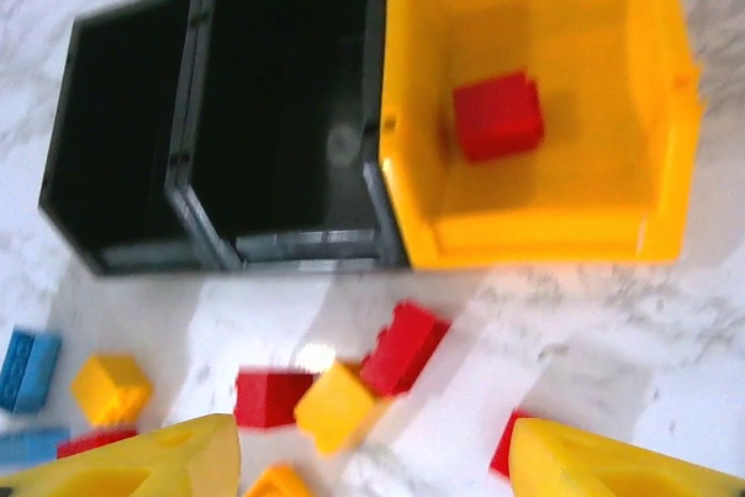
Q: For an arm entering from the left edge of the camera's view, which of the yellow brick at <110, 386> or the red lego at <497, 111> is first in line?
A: the yellow brick
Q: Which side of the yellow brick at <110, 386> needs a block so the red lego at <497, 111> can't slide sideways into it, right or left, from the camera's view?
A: right
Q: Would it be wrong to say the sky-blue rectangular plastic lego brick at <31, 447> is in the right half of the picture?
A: yes
